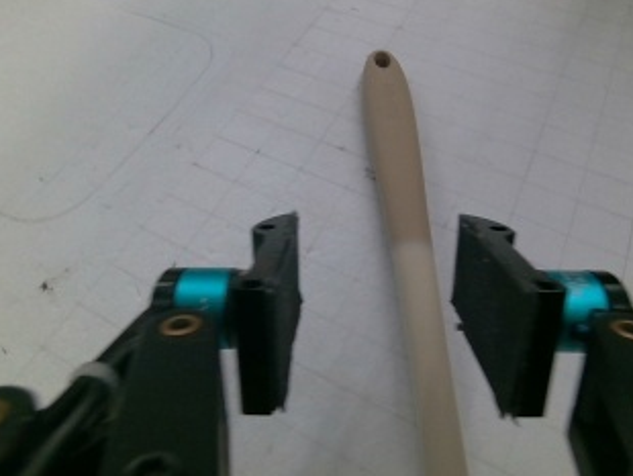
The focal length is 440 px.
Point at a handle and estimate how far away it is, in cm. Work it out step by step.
Location: (403, 217)
Endpoints: (392, 267), (433, 261)
Size in pixels = √((433 − 392)² + (267 − 261)²) = 41 px
True size ≈ 1.6 cm
Depth = focal length × true size / size in pixels = 440 × 1.6 / 41 = 17.2 cm
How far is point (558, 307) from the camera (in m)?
0.072
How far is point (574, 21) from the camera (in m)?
0.261
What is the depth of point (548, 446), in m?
0.147
